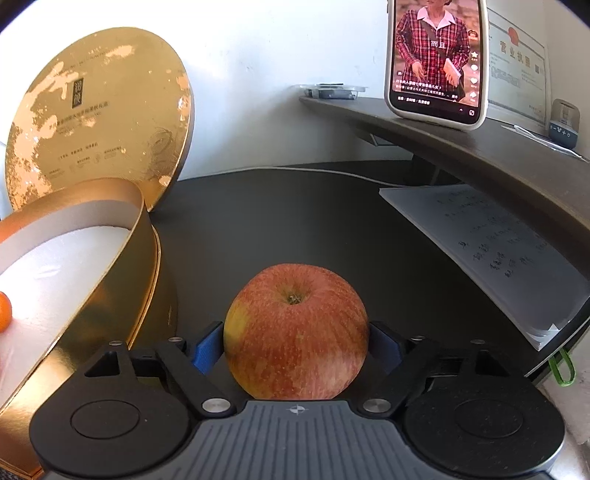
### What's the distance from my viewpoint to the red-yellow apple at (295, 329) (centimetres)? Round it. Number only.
10

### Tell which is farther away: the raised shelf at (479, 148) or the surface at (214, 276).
surface at (214, 276)

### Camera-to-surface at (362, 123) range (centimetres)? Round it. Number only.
21

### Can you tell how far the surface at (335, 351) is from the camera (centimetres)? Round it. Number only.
10

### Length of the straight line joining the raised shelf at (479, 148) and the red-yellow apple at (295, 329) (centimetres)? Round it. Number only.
14

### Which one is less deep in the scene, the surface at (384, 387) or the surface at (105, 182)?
surface at (384, 387)

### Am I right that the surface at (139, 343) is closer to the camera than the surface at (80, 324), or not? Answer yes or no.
no

